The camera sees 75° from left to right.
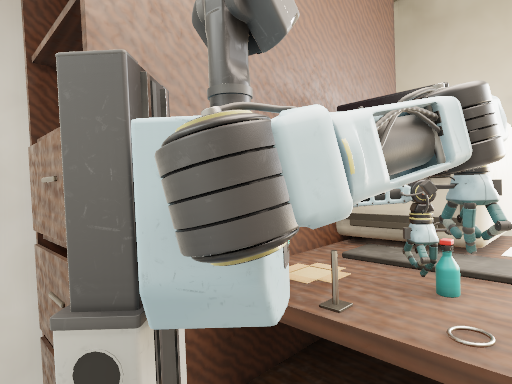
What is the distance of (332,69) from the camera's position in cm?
161.4

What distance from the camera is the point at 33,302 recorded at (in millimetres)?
1567

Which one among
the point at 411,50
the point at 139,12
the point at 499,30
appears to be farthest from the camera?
the point at 411,50

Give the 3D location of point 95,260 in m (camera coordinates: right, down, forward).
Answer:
(-0.194, 0.083, 0.402)

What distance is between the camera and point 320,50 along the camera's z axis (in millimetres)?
1546

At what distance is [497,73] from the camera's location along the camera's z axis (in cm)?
253.3

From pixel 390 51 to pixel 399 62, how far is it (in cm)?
116.6

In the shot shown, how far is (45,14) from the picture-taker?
1447 mm

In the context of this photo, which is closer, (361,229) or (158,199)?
(158,199)

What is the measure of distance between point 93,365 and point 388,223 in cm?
128.2

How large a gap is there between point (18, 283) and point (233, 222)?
1.754 m

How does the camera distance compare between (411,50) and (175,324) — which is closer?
(175,324)

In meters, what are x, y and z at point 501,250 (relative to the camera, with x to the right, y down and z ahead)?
(0.981, 0.234, 1.329)

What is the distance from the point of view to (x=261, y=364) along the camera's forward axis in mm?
1272

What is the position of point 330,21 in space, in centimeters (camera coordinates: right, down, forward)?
(35.9, -82.2, 160.4)

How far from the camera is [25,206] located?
1548 mm

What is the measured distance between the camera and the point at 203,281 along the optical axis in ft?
1.085

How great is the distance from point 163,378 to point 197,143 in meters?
0.394

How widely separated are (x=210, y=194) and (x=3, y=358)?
184.8 cm

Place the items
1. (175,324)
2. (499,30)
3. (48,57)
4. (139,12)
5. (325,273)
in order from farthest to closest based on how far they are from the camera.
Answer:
1. (499,30)
2. (48,57)
3. (325,273)
4. (139,12)
5. (175,324)

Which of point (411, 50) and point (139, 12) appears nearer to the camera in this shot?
point (139, 12)

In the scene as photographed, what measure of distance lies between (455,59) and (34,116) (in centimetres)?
299.7

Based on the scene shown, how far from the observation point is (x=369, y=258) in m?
1.225
